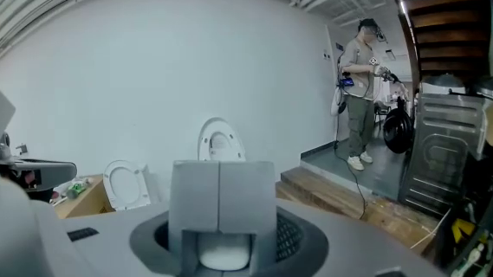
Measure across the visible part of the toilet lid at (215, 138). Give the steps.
Actual size ≈ 34.6 cm
Endpoints: (198, 138), (238, 138)
Size in the image = 238 - 198 = 40 px
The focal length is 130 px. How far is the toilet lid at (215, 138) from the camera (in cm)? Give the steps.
Distance from the camera = focal length * actual size / size in the image = 130 * 34.6 / 40 = 112.5 cm
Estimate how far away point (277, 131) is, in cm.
149.8
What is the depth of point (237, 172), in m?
0.08
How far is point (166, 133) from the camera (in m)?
1.10
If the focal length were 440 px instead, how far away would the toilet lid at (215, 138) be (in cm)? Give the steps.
Distance from the camera = focal length * actual size / size in the image = 440 * 34.6 / 40 = 380.6 cm
